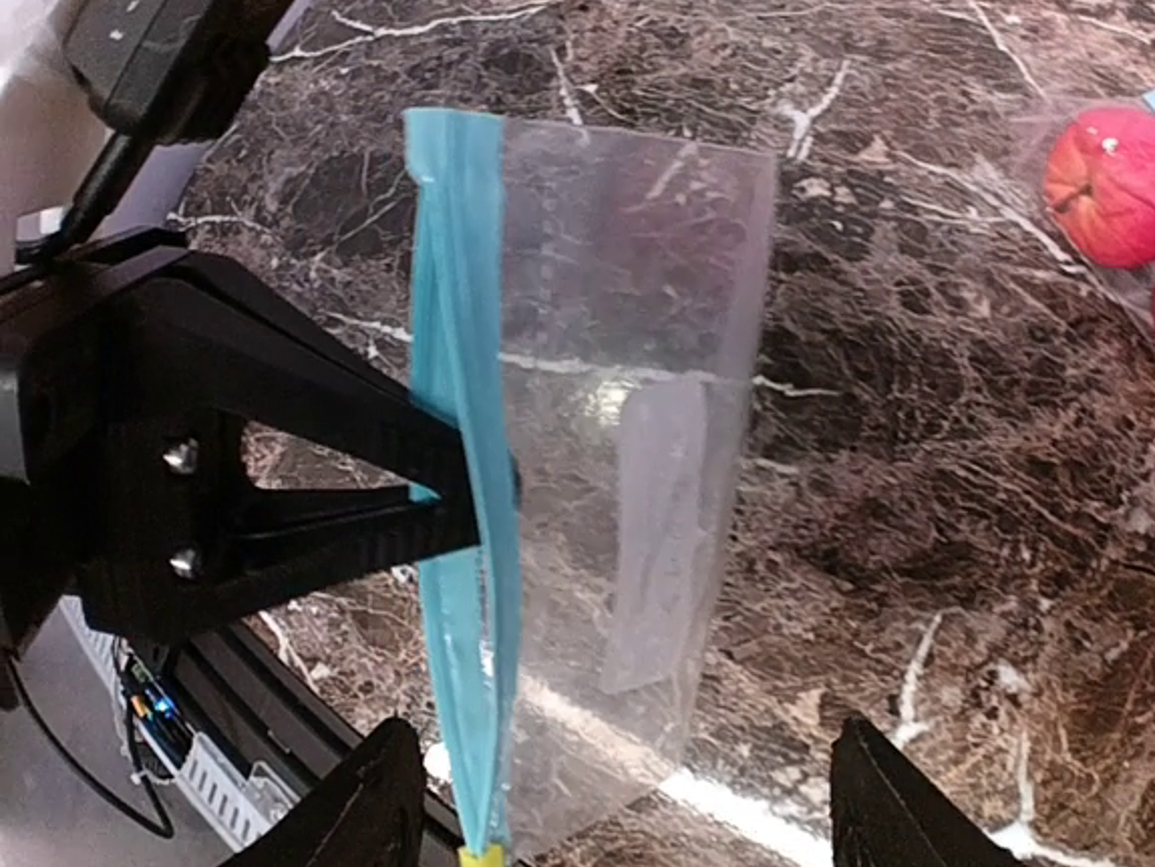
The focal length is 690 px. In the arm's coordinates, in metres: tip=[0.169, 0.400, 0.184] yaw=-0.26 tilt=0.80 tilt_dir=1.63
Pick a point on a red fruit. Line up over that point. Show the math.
Red fruit: at (1123, 171)
Where the gripper would land: (763, 670)
Error right in the image ≈ 0.155 m
Error up in the image ≈ 0.162 m
Image right, in the arm's axes = (cos(yaw), sin(yaw)) = (cos(-0.26), sin(-0.26)) = (0.966, -0.257)
Image up, in the arm's axes = (-sin(yaw), cos(yaw)) = (0.257, 0.966)
Move = error right × image right + error up × image up = 0.155 × (0.966, -0.257) + 0.162 × (0.257, 0.966) = (0.191, 0.117) m
New position = tip + move = (0.169, 0.400) + (0.191, 0.117) = (0.360, 0.517) m
Distance to move = √(0.191² + 0.117²) = 0.224 m
Lined up already (within 0.02 m)? 0.224 ≥ 0.02, so no
